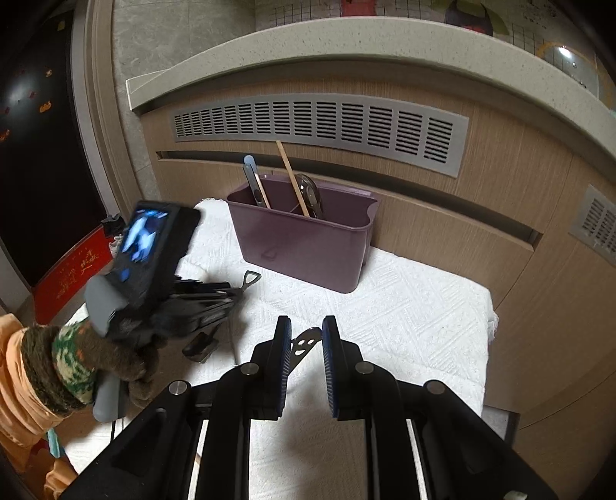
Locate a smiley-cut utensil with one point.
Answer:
(304, 340)

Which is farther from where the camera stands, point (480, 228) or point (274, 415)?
point (480, 228)

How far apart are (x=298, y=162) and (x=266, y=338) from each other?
0.264 meters

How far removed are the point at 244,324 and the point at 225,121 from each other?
13.85 inches

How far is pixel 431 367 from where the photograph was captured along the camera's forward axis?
0.709 feet

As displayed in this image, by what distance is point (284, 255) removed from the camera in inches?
11.89

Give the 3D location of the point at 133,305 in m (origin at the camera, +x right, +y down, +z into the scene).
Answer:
(-0.116, 0.030, 0.125)

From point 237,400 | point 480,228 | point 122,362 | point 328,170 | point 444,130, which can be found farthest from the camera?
point 328,170

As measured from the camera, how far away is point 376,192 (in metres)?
0.314

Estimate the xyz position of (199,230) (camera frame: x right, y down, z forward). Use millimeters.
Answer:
(-205, -58, 417)

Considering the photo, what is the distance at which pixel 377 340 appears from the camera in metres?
0.248

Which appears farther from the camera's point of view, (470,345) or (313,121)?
(313,121)

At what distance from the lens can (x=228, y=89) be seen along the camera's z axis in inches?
12.34

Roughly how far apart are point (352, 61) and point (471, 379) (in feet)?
1.312

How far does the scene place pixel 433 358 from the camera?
0.223 metres

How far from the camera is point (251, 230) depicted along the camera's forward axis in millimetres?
300

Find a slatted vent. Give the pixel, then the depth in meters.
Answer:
(320, 123), 0.289 meters

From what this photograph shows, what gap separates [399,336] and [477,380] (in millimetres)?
117

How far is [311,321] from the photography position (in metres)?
0.272
